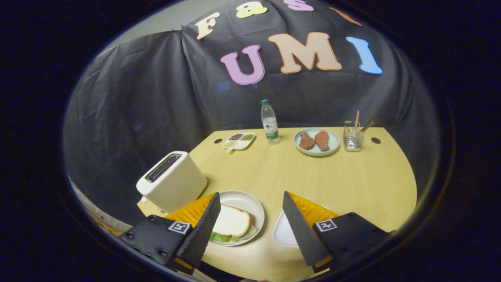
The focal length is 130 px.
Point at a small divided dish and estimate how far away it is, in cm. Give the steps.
Location: (238, 141)
Edge pixels: (223, 142), (253, 140)
Apparent size = sqrt((253 - 223)^2 + (142 - 140)^2) = 30 px
Actual size: about 16.3 cm
Distance = focal length * actual size / apparent size = 130 * 16.3 / 30 = 70.6 cm
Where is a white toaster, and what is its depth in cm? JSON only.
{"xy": [172, 181], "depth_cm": 30.5}
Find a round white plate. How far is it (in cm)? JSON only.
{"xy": [250, 201], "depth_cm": 33.1}
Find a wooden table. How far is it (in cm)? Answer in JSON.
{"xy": [352, 184], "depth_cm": 30.2}
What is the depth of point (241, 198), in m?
0.347
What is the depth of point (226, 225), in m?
0.250
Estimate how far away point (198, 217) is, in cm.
8.7
